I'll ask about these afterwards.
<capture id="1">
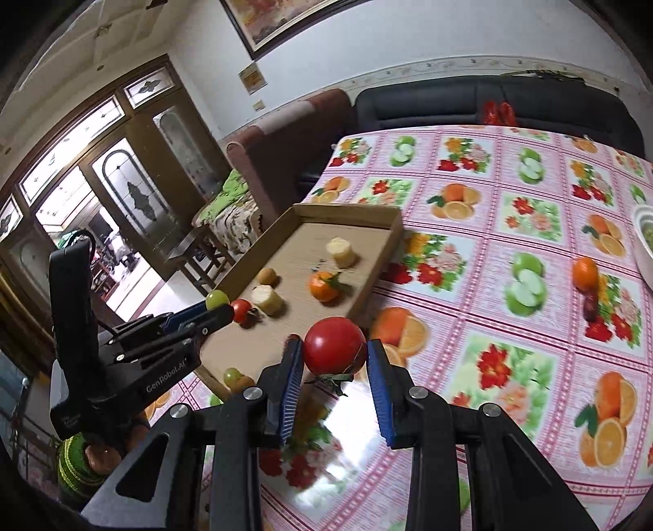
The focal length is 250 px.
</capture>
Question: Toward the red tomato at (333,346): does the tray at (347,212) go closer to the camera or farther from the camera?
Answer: closer

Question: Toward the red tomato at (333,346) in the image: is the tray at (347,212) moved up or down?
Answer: down

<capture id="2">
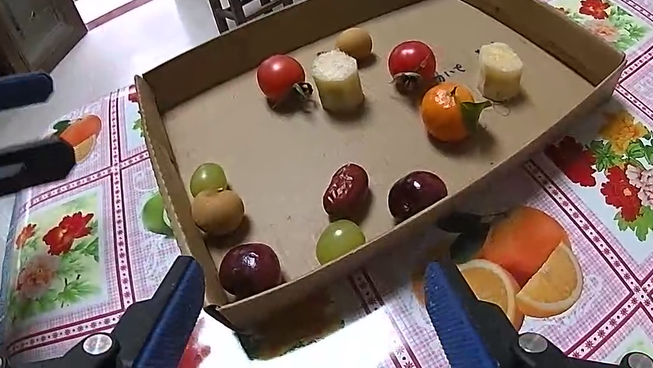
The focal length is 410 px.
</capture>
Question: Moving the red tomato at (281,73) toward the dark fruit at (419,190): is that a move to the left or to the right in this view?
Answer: right

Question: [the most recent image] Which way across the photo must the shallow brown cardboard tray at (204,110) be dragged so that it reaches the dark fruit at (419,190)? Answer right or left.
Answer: right

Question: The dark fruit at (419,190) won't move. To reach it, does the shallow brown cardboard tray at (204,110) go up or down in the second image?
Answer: down

